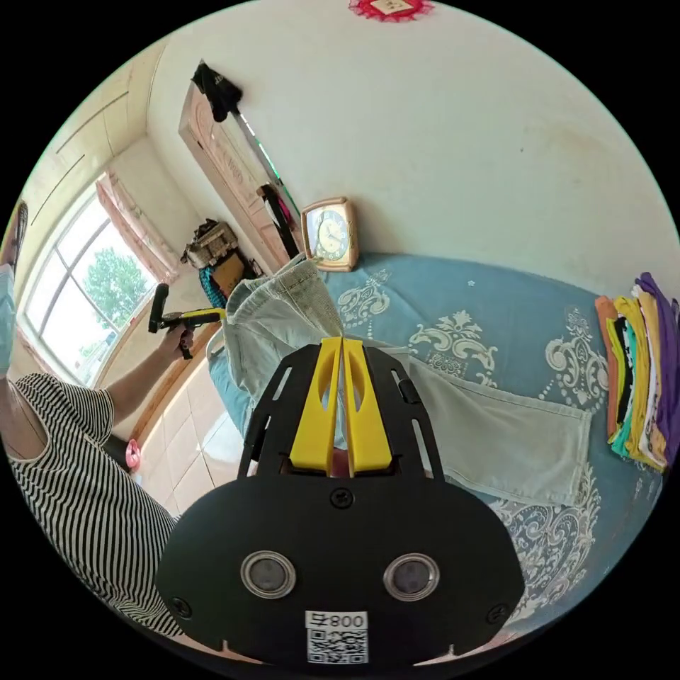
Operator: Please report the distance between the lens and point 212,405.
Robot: 152.7 centimeters.
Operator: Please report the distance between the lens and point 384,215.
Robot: 68.9 centimeters.
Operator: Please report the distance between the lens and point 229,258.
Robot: 177.1 centimeters.
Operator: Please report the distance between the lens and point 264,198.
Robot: 90.2 centimeters.
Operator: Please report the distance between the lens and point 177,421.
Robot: 164.0 centimeters.
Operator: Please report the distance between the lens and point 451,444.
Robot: 31.8 centimeters.
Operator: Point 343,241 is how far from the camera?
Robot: 82.3 centimeters.
